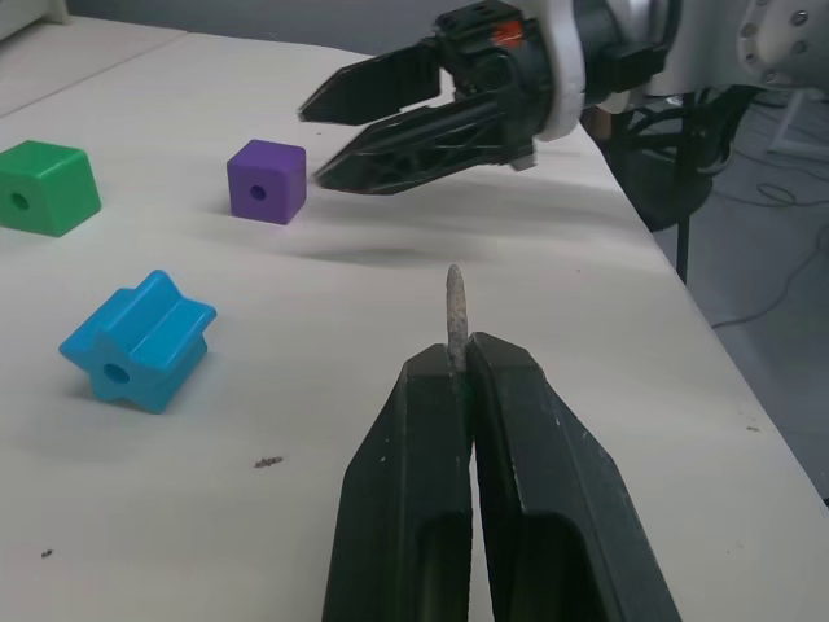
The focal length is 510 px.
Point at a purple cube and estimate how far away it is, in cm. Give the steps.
Pixel: (266, 174)
Opposite edges: (266, 141), (266, 220)
Size in the image = 220 - 141 = 79 px
True size ≈ 3.6 cm
Depth = focal length * true size / size in the image = 510 * 3.6 / 79 = 23.2 cm
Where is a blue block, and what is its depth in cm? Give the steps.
Pixel: (139, 346)
Opposite edges: (95, 394), (189, 300)
Size in the image = sqrt((189 - 95)^2 + (394 - 300)^2) = 133 px
True size ≈ 3.6 cm
Depth = focal length * true size / size in the image = 510 * 3.6 / 133 = 13.8 cm
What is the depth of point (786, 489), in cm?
15.0
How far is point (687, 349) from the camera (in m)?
0.20
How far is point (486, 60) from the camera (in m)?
0.18
